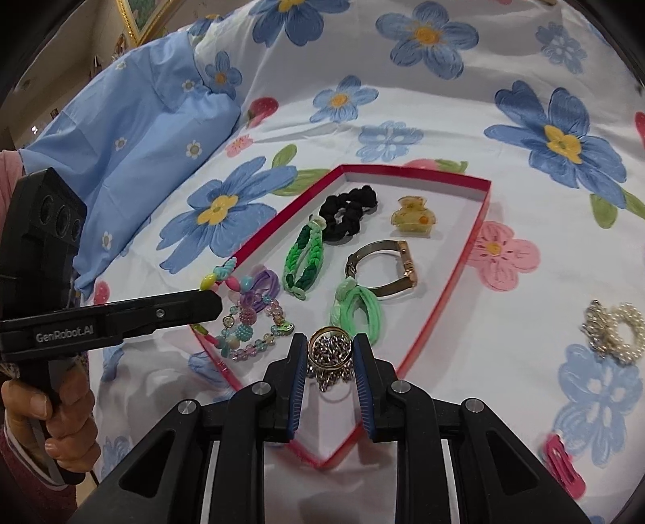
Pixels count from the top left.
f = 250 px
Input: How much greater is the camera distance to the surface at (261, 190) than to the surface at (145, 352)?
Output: 18.5 cm
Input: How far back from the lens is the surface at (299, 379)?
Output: 9.3 cm
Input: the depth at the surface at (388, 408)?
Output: 7.4 cm
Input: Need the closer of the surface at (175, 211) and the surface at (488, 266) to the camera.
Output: the surface at (488, 266)
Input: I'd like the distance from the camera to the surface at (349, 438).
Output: 10.9 cm
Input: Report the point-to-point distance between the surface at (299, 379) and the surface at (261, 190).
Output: 34.3 cm
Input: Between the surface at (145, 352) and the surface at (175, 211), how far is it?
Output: 37.1 cm
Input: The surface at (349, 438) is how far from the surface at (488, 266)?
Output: 17.2 cm
